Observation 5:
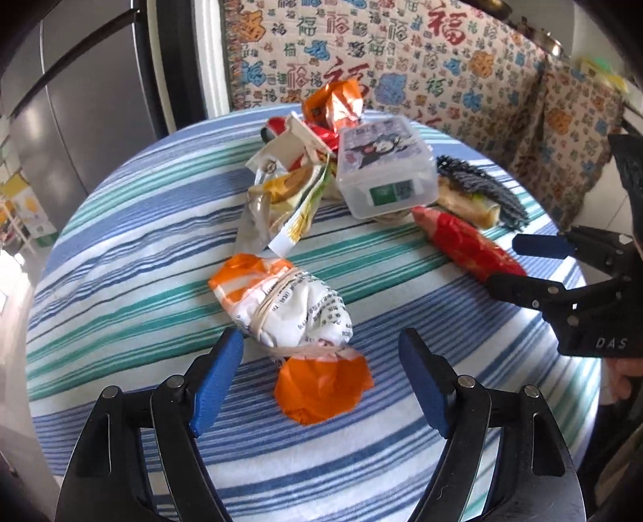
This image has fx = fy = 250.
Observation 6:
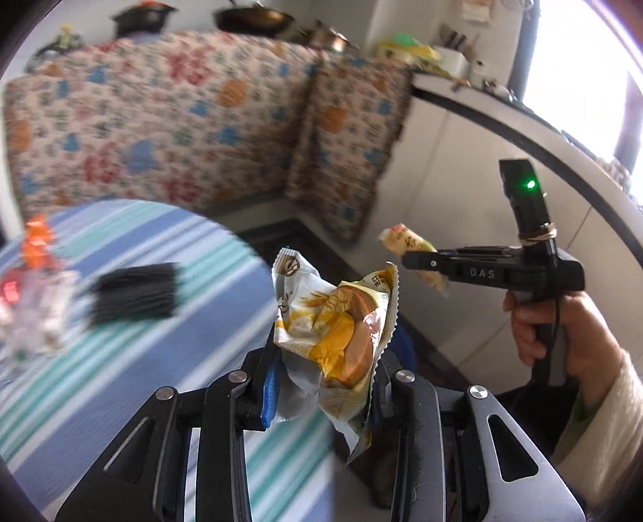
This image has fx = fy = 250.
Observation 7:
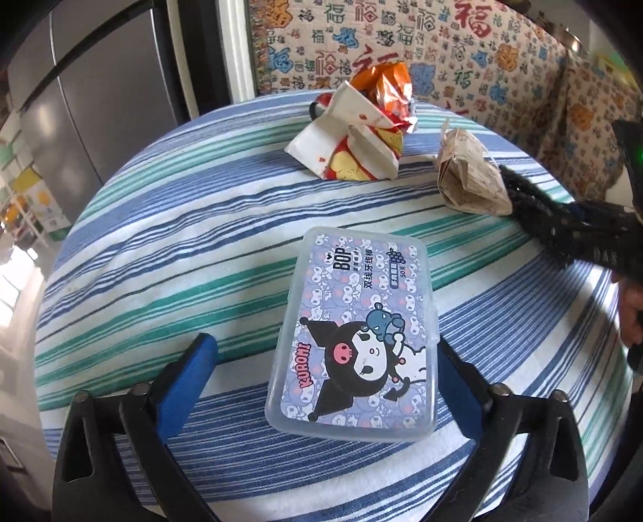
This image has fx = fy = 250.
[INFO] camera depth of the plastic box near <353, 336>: 0.08 metres
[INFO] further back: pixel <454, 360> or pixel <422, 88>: pixel <422, 88>
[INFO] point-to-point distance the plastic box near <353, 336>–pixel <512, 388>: 0.10 metres
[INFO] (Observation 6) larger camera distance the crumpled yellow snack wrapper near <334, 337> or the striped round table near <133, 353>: the striped round table
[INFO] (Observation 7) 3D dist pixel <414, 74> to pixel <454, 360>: 0.62 metres
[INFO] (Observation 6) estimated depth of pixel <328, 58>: 0.53 metres
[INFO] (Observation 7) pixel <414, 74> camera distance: 0.42 metres
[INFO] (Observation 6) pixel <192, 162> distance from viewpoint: 0.55 metres
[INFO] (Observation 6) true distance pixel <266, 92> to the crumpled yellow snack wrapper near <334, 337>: 0.69 metres
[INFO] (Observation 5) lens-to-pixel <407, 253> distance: 0.17 metres
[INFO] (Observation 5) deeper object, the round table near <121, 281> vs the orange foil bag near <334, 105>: the orange foil bag
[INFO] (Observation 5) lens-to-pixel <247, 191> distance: 0.20 metres
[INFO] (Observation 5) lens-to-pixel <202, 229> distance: 0.17 metres
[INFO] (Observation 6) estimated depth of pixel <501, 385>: 0.50 metres
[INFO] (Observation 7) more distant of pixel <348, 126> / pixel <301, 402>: pixel <348, 126>
